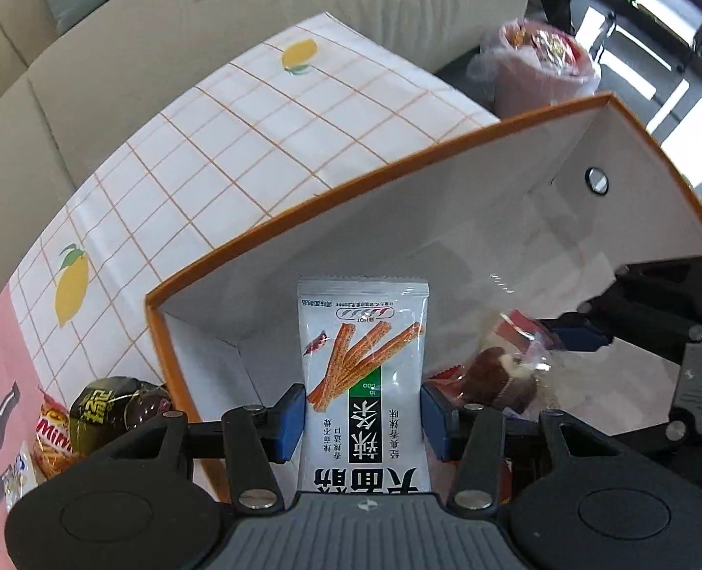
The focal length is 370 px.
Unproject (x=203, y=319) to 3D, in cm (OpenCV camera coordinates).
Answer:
(-7.9, 1.8, 18.5)

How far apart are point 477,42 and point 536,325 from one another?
2.529 ft

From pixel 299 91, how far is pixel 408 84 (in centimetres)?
11.0

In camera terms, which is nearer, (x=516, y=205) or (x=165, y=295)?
(x=165, y=295)

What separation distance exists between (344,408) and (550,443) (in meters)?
0.086

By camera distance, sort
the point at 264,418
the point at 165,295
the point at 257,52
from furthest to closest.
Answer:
the point at 257,52 > the point at 165,295 > the point at 264,418

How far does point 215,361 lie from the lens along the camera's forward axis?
19.5 cm

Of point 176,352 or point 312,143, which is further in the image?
point 312,143

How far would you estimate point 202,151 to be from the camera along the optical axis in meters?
0.314

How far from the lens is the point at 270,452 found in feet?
0.314

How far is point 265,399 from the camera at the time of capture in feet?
0.763

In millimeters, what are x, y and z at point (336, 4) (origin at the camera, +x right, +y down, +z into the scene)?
(-27, -423, 433)

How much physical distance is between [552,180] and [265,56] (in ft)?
1.103

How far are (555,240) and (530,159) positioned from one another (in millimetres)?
82

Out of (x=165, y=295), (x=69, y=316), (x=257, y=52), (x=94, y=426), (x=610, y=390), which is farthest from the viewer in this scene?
(x=257, y=52)

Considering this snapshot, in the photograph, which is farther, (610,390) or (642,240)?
(610,390)

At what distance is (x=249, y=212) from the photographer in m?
0.286

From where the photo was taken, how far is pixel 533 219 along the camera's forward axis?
0.881 feet

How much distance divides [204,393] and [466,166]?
0.576 ft

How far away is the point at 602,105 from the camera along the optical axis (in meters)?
0.179

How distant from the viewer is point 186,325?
0.575ft

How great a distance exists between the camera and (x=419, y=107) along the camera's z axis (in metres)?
0.316

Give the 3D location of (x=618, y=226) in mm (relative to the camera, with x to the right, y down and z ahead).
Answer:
(199, -47, 218)
